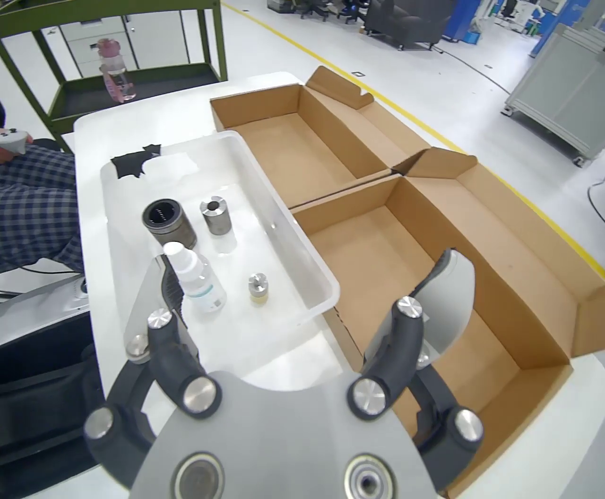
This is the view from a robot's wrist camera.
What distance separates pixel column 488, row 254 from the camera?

0.290 m

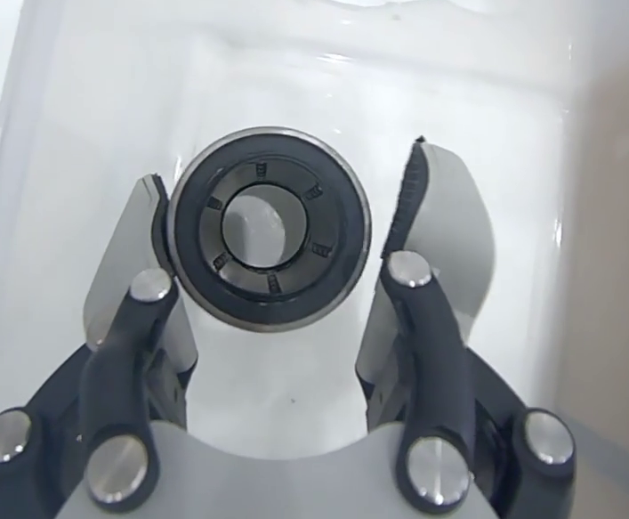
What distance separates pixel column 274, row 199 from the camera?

0.108 m

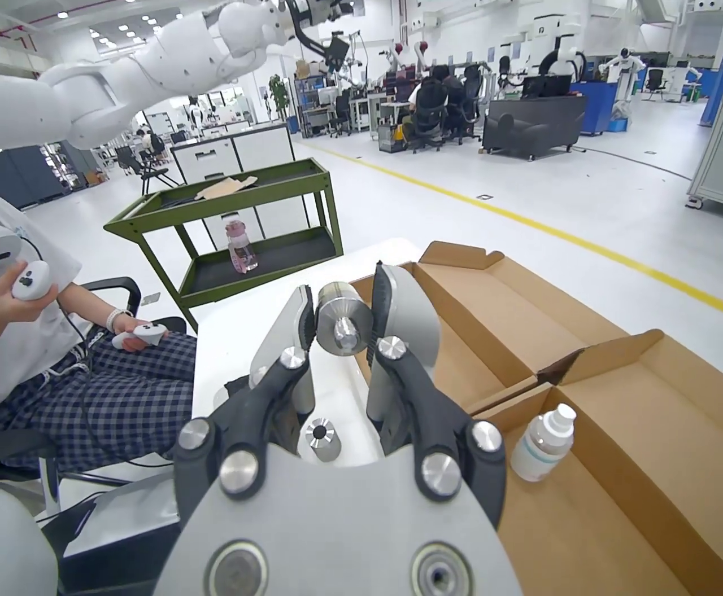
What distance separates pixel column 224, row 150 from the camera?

1.660 m

